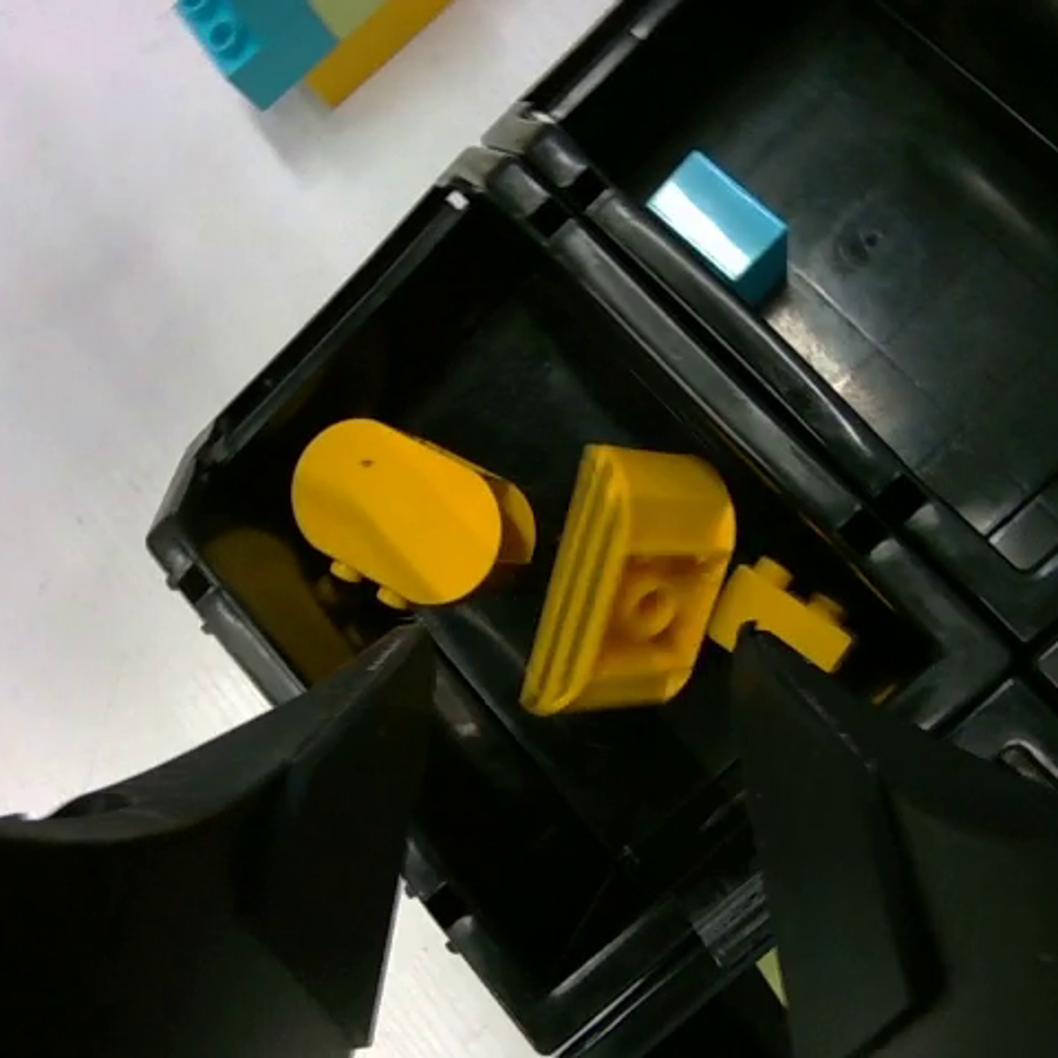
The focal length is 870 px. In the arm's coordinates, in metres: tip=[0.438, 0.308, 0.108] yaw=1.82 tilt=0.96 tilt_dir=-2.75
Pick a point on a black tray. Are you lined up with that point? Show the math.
Black tray: at (1039, 276)
Going straight down, the gripper lands at: (627, 636)
Gap right in the image: about 0.104 m
Gap up in the image: about 0.092 m
Image right, in the arm's axes = (cos(yaw), sin(yaw)) = (cos(1.82), sin(1.82)) = (-0.247, 0.969)
Image up, in the arm's axes = (-sin(yaw), cos(yaw)) = (-0.969, -0.247)
Move = gap right * image right + gap up * image up = 0.104 * (-0.247, 0.969) + 0.092 * (-0.969, -0.247) = (-0.115, 0.078) m
Goal = tip + move = (0.438, 0.308) + (-0.115, 0.078) = (0.323, 0.386) m
Distance to move = sqrt((-0.115)^2 + 0.078^2) = 0.139 m
Lined up (within 0.02 m)? 0.139 >= 0.02, so no
